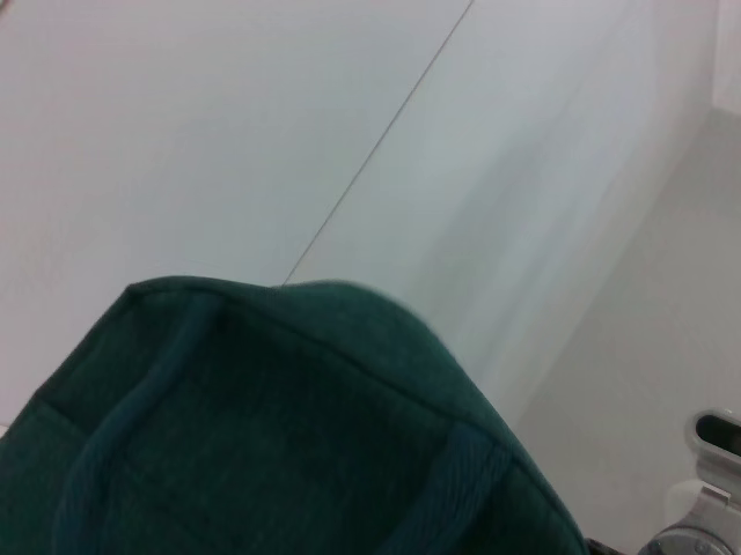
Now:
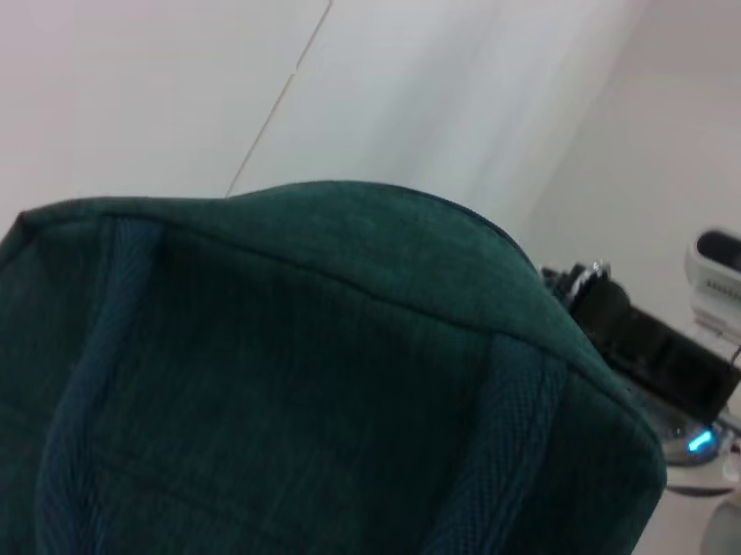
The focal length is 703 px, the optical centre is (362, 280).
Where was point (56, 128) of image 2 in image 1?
[140, 230]
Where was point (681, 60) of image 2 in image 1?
[720, 198]
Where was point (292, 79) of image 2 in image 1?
[343, 198]
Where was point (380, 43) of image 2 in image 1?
[424, 171]
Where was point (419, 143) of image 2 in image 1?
[457, 260]
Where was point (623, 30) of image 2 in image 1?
[663, 167]
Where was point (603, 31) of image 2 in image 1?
[642, 168]
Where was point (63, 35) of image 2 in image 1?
[156, 156]
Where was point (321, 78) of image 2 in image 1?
[369, 198]
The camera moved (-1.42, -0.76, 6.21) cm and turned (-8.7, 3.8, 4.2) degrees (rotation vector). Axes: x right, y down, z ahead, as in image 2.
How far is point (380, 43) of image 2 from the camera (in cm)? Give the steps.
Same point in image 1: (424, 171)
Lens distortion: small
Without the rotation = (424, 171) rotated by (8.7, -3.8, -4.2) degrees = (366, 56)
Disparity in x = 366 - 380 = -14 px
Pixels from centre = 366 - 362 = 4 px
Depth = (focal length * move right - pixels from centre * move ahead) / disparity = (703 * (-1.42) - 4 * 6.21) / (-14) = (-998.26 - 24.84) / (-14) = -1023.1 / (-14) = 73.1 cm
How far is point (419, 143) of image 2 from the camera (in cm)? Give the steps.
Same point in image 1: (457, 260)
Lens distortion: small
Without the rotation = (457, 260) rotated by (8.7, -3.8, -4.2) degrees = (405, 147)
Disparity in x = 405 - 419 = -14 px
Pixels from centre = 405 - 362 = 43 px
Depth = (focal length * move right - pixels from centre * move ahead) / disparity = (703 * (-1.42) - 43 * 6.21) / (-14) = (-998.26 - 267.03) / (-14) = -1265.29 / (-14) = 90.4 cm
